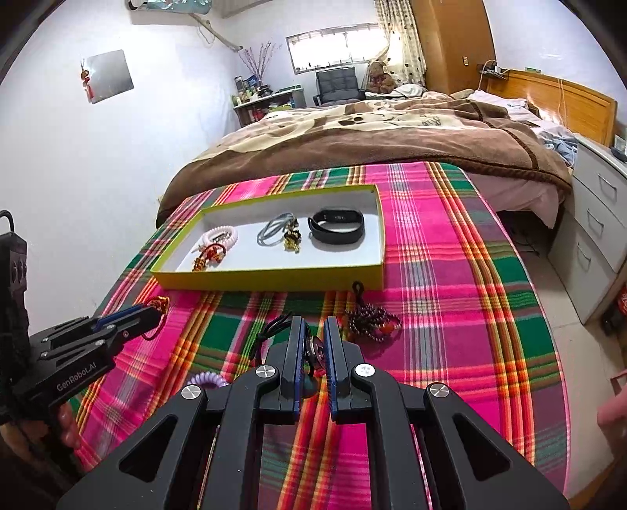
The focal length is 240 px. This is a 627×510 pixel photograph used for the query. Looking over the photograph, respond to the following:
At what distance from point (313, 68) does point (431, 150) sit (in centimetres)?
254.3

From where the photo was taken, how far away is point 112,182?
42.02 inches

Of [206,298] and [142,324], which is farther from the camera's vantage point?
[206,298]

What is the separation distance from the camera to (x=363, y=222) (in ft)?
0.858

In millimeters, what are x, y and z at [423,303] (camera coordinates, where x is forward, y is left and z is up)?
(187, -95, -34)

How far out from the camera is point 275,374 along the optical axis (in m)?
0.075

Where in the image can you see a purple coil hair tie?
[206, 379]

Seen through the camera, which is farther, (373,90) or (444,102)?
(373,90)

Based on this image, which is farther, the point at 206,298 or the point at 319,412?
the point at 206,298

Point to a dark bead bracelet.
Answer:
[372, 320]

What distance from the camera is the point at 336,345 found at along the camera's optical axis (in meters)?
0.091

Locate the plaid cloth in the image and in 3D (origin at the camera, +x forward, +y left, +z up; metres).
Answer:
[451,275], at (0.198, -0.130, -0.011)

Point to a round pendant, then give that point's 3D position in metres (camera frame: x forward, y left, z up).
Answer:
(314,349), at (0.117, -0.001, -0.044)

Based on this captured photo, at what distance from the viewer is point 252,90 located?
7.443 feet

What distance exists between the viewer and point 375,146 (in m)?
0.682

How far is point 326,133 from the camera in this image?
0.832 m

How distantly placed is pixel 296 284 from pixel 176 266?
20.1cm

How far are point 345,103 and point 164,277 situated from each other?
94.85 inches

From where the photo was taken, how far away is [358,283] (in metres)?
0.171

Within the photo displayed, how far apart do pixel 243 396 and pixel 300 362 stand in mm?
27

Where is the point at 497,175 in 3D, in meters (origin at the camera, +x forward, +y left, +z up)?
(0.549, -0.581, 0.273)
